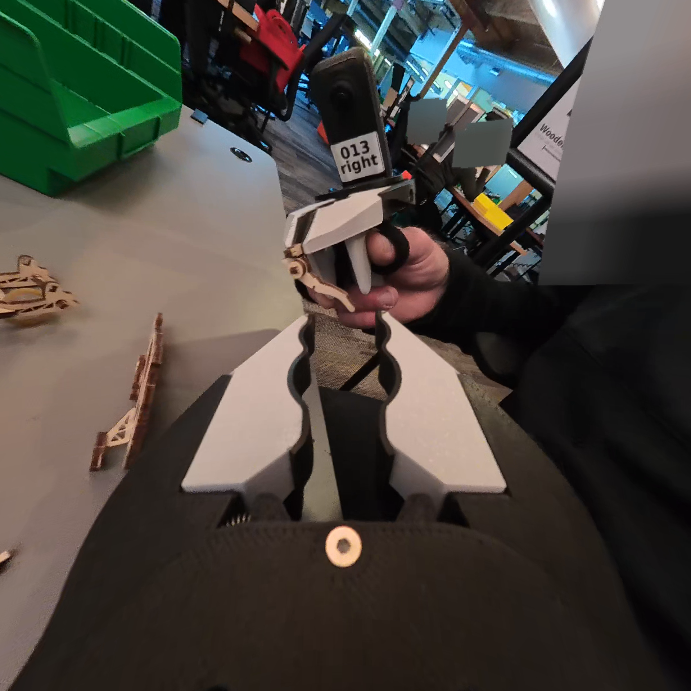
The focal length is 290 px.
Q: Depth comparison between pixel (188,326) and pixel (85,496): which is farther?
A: pixel (188,326)
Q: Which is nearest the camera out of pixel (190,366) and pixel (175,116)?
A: pixel (190,366)
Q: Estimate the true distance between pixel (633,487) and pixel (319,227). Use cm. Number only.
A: 22.8
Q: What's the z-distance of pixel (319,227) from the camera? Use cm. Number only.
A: 13.7
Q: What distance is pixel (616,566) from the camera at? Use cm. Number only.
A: 14.8
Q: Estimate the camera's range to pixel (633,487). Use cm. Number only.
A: 16.7
